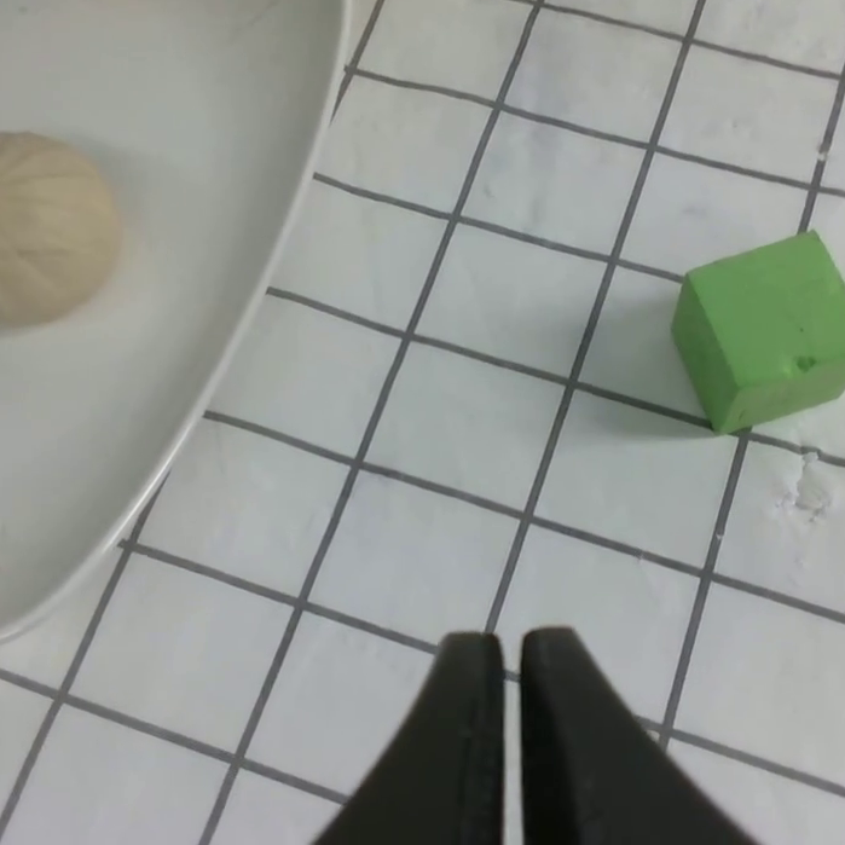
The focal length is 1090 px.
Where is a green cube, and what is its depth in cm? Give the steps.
Pixel: (773, 341)
Edge pixels: (743, 253), (796, 411)
Size in the image = √((796 − 743)² + (411 − 253)²) = 167 px
Actual size ≈ 4.4 cm
Depth = focal length × actual size ÷ size in the image = 1090 × 4.4 ÷ 167 = 28.7 cm
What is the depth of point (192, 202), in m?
0.316
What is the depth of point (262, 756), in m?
0.268
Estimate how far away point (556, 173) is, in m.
0.327
